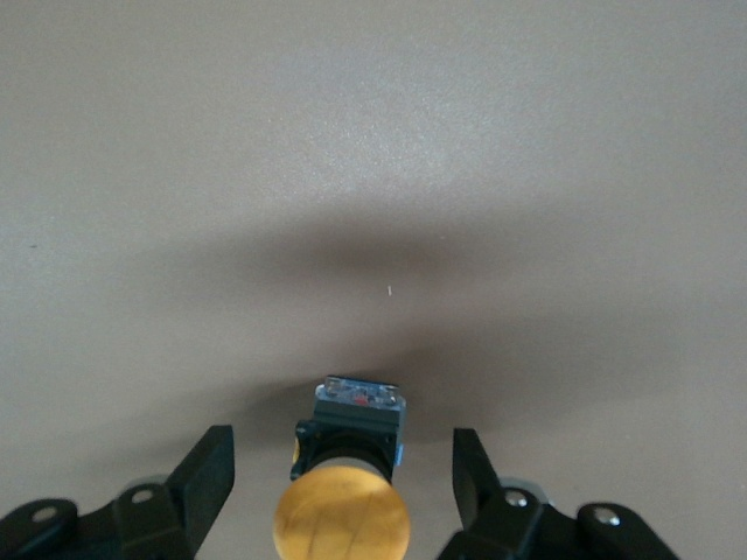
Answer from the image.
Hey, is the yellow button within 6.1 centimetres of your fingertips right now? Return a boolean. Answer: true
